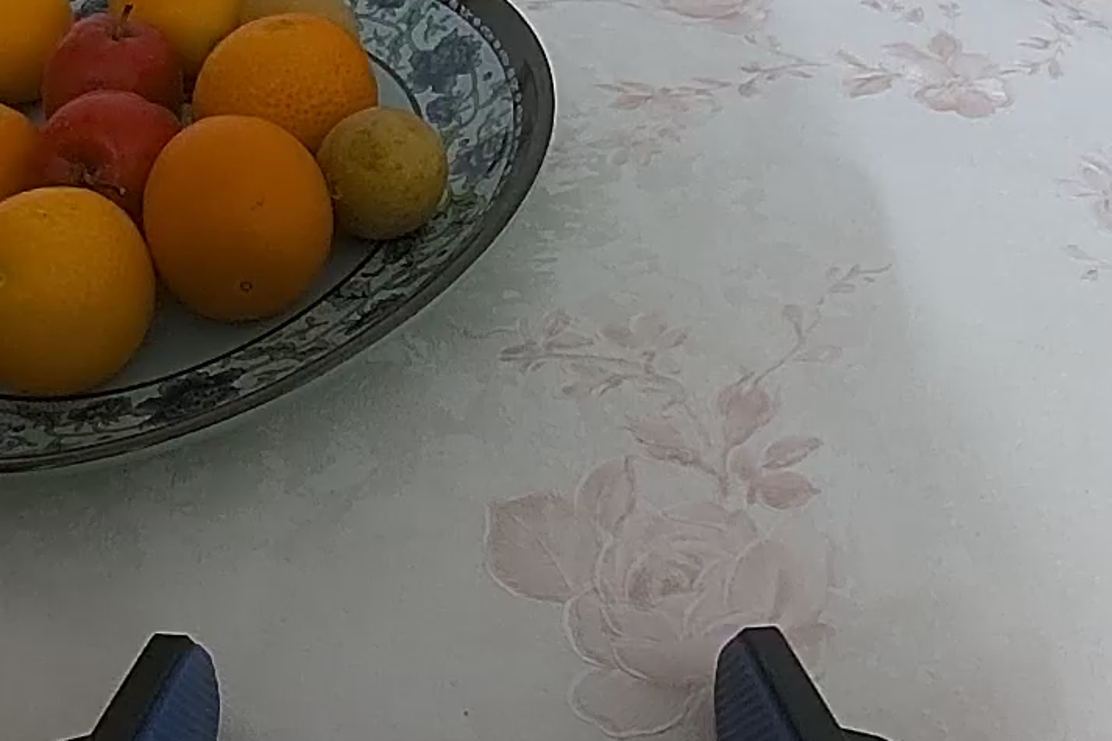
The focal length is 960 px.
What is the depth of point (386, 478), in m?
0.146
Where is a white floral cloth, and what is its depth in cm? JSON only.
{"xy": [1009, 348], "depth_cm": 15.6}
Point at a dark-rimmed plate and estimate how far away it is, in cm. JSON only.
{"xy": [454, 53], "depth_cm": 20.3}
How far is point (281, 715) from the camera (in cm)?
12.2
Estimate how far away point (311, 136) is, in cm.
16.5
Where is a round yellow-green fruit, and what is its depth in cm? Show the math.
Position in the image: (386, 166)
Edges: (368, 108), (404, 234)
Size in the image = √((404 − 368)² + (234 − 108)²) = 131 px
True size ≈ 2.3 cm
Depth = focal length × true size / size in the image = 960 × 2.3 / 131 = 16.9 cm
